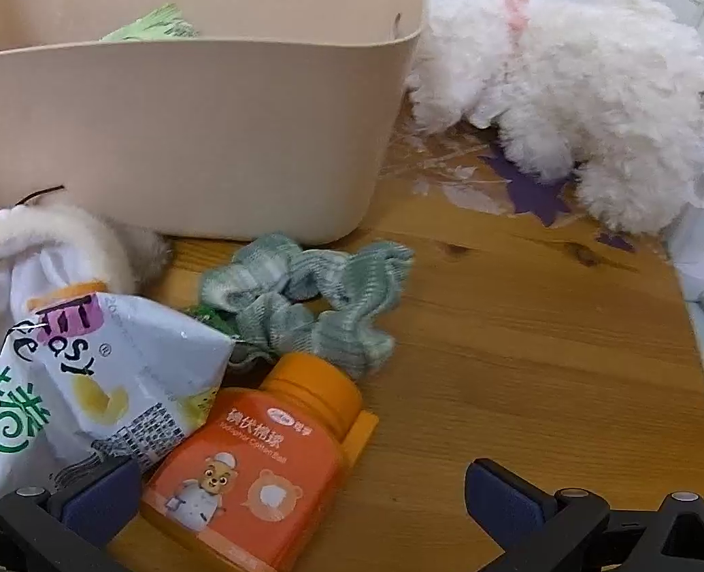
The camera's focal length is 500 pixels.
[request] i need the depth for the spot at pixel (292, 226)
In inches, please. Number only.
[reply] 9.2
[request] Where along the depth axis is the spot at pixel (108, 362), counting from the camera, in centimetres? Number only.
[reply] 13.1
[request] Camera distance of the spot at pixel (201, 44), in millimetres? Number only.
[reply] 151
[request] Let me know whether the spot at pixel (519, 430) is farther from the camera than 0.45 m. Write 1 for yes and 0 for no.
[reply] 0
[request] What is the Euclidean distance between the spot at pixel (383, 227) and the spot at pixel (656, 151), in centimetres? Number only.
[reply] 17.1
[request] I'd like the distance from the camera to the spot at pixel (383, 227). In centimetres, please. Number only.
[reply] 27.4
